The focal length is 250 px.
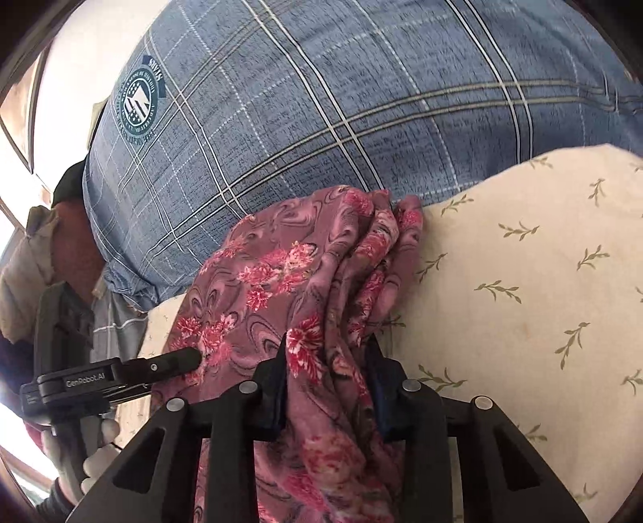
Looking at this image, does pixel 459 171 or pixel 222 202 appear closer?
pixel 459 171

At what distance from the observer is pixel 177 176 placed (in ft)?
0.912

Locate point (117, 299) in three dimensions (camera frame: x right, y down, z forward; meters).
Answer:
(-0.534, 0.064, 0.463)

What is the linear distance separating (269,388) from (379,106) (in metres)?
0.205

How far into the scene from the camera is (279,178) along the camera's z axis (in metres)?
0.237

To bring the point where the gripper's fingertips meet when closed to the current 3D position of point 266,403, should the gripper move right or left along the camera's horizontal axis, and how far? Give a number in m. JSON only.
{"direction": "left", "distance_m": 0.021}

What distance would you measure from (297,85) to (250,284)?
7.01 inches

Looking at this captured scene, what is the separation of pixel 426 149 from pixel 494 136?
6.3cm

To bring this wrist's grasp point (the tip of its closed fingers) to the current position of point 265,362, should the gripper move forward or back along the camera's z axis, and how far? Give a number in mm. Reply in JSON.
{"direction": "back", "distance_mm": 34}

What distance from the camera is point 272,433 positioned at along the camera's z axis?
0.065 meters

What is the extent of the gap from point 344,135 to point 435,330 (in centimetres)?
17.1

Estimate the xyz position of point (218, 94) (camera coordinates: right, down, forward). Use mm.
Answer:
(-117, -196, 197)

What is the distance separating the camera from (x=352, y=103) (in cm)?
17.0

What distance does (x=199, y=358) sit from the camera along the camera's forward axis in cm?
16.0

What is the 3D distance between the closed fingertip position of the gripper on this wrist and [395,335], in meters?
0.039

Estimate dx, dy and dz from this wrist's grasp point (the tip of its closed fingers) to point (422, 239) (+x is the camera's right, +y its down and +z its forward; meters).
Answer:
(0.066, -0.061, 0.032)

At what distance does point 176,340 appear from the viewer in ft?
0.572

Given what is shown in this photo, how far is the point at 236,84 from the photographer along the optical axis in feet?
0.610

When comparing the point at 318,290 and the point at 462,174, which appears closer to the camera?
the point at 318,290

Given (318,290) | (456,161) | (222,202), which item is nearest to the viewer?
(318,290)

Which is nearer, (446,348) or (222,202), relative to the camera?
(446,348)

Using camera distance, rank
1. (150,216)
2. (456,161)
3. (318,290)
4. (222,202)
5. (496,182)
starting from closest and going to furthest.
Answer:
(318,290) < (496,182) < (456,161) < (222,202) < (150,216)

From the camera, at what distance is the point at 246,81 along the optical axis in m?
0.182

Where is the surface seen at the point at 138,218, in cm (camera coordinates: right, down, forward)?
(-34.5, -10.4, 35.3)

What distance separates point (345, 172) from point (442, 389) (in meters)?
0.192

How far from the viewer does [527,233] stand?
11.0 centimetres

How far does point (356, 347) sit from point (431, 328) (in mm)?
51
